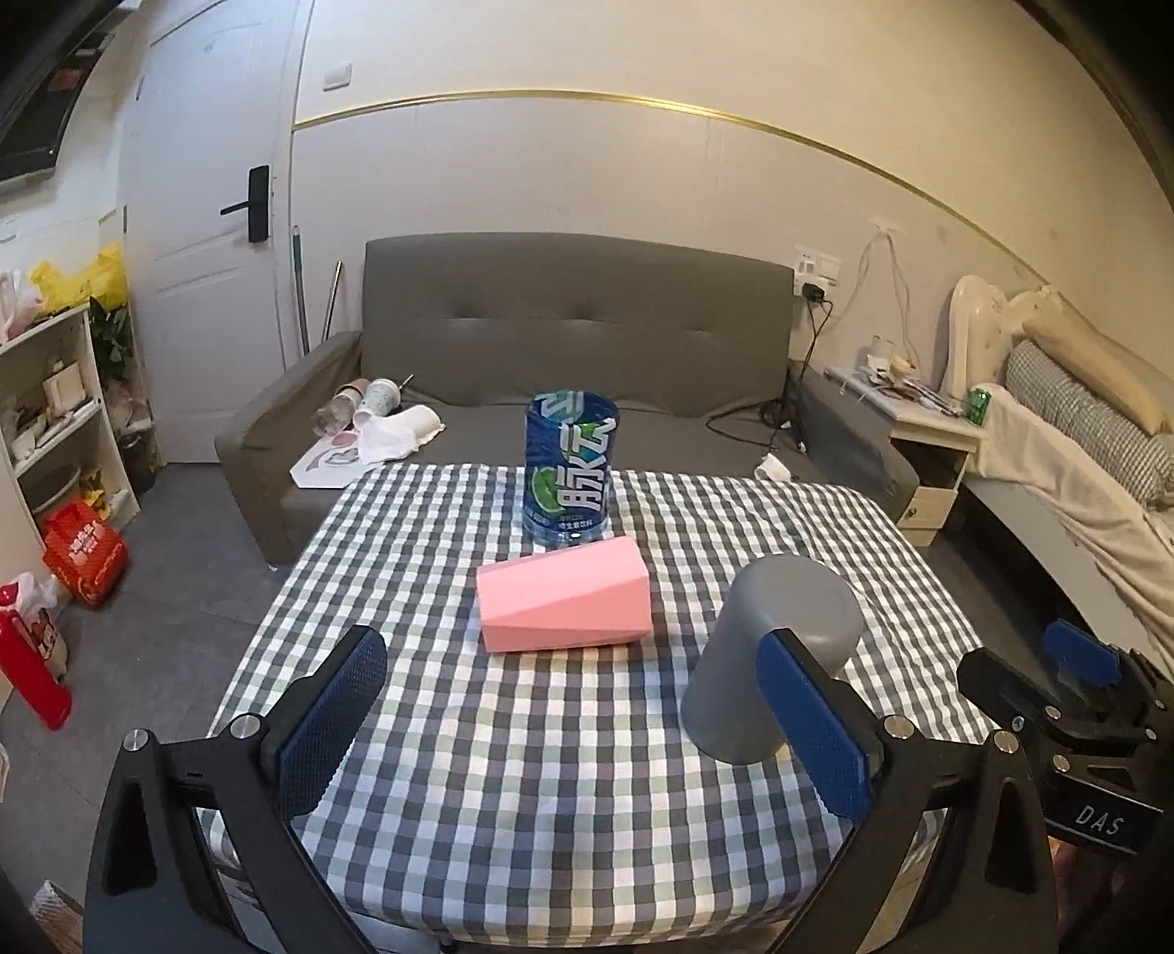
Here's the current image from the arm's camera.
Input: What is the length of the pink box at its widest or tallest, whichever is longer? Roughly is fine. Don't use digits.
Output: nine centimetres
Input: From the camera's point of view, is the blue drink container or the checked cloth farther away?
Output: the blue drink container
Input: Not the length, the width: how wide is the pink box? Roughly is fine. Don't use digits.
Output: six centimetres
